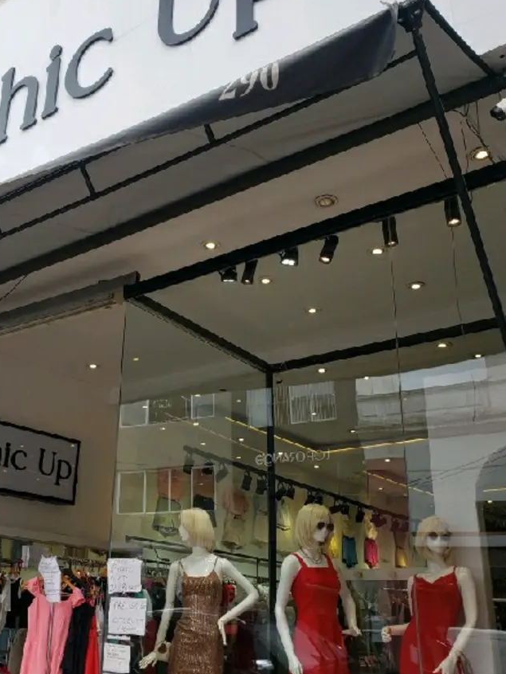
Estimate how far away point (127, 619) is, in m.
4.21
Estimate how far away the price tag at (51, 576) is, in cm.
436.7
